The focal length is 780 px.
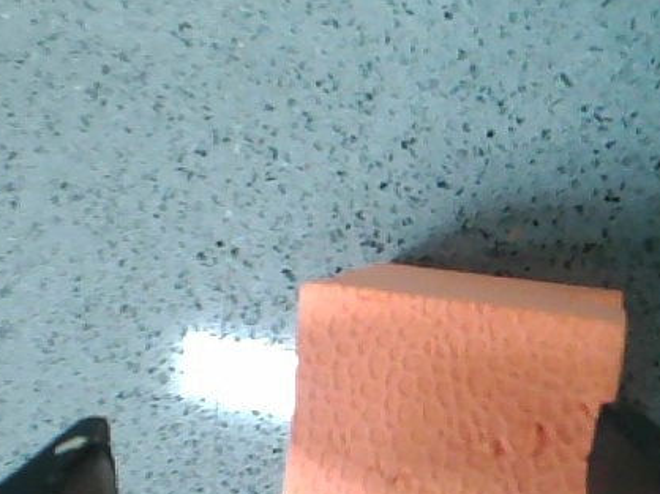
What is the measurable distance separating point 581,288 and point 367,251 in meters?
0.056

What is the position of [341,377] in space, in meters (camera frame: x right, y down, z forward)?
(0.002, 0.025, 0.146)

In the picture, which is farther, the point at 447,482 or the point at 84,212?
the point at 84,212

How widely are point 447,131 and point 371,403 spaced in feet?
0.274

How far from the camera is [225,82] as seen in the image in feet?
0.719

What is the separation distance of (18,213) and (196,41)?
78 millimetres

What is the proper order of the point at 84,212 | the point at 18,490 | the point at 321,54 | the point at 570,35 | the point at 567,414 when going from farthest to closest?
the point at 84,212
the point at 321,54
the point at 570,35
the point at 567,414
the point at 18,490

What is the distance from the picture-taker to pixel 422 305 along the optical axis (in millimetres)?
140

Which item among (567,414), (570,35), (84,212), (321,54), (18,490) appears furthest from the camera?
(84,212)

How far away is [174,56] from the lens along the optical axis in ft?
0.734

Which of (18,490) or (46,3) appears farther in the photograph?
(46,3)

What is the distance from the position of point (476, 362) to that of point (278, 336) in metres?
0.090

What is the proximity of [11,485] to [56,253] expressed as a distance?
0.511 feet

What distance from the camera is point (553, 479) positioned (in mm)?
134

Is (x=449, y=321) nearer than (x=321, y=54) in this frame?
Yes

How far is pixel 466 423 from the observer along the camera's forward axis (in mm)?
138

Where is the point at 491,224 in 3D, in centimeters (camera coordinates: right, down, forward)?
(4.1, -0.6, 19.7)

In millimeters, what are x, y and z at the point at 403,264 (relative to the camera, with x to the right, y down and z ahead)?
(19, 5, 205)

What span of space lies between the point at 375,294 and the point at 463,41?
8.5cm

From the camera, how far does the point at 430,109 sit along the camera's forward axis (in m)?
0.200

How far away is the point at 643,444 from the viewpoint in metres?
0.098

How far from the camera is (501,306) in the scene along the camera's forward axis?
0.136 m

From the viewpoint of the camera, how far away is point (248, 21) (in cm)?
21.6
